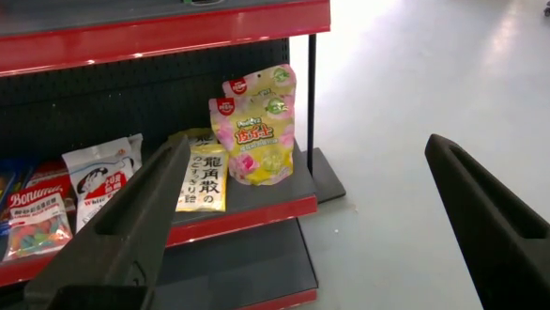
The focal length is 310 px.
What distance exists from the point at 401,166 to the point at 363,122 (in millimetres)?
316

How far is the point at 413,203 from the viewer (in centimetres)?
125.6

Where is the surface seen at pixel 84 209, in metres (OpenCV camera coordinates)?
(-0.398, 0.113, 0.651)

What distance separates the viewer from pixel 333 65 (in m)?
1.92

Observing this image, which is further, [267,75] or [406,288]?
[406,288]

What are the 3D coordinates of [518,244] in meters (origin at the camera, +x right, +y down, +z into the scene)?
(0.059, 0.022, 0.073)

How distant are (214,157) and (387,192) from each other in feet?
2.77

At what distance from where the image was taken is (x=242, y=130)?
24.78 inches

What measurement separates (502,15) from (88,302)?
3.24 metres

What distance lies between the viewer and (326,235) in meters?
1.16

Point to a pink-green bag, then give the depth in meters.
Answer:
(255, 128), 0.627 meters

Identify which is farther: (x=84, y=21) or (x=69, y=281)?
(x=84, y=21)

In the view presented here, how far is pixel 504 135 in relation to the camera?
1.53 metres

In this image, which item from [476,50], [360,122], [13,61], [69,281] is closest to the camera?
[69,281]

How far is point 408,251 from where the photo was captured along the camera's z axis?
3.664 feet

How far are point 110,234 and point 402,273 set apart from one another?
116.6cm

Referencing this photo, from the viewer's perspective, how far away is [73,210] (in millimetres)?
663

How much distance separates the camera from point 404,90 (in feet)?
5.79
